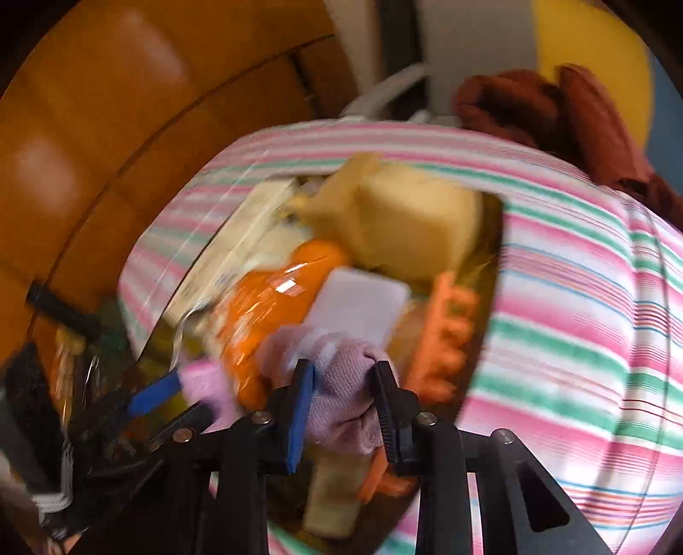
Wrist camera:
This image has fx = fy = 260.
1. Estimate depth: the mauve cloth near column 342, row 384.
4.3 in
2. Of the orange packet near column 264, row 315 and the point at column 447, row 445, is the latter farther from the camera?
no
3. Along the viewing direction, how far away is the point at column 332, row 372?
4.3 in
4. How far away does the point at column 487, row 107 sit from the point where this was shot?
11.2 in
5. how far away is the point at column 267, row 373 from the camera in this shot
5.3 in
